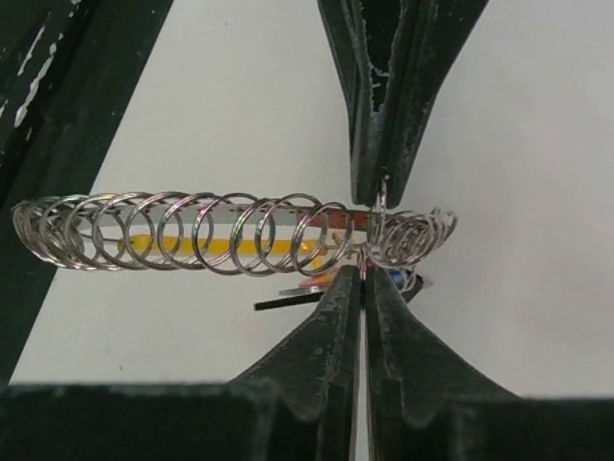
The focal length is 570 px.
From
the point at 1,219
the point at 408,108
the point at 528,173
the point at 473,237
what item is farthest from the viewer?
the point at 528,173

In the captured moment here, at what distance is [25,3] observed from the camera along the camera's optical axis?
299 millimetres

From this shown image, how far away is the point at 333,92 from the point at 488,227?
14.4 cm

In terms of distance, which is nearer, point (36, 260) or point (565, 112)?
point (36, 260)

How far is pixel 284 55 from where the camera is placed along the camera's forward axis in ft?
1.158

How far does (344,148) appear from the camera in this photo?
360 mm

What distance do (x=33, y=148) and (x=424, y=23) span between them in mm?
234

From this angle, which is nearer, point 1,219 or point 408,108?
point 408,108

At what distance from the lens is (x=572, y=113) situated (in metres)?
0.446

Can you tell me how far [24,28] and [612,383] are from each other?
0.451 meters

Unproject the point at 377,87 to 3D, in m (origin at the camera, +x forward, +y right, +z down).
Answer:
(0.138, 0.017, -0.035)

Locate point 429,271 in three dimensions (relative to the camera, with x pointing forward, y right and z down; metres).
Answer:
(0.369, 0.081, 0.026)

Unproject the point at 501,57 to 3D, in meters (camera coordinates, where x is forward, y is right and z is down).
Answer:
(0.424, 0.150, -0.133)

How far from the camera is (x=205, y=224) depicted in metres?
0.156

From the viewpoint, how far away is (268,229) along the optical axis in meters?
0.158

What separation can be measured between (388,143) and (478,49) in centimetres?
31.0

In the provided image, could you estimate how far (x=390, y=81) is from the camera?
13.7 centimetres

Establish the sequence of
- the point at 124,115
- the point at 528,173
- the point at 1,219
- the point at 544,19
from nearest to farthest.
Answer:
the point at 1,219
the point at 124,115
the point at 528,173
the point at 544,19

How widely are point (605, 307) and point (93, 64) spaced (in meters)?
0.395

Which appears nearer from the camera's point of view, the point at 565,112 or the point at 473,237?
the point at 473,237

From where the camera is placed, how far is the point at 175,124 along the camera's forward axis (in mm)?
321

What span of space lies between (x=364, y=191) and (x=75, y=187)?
193mm

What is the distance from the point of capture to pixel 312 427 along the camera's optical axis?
0.042 meters
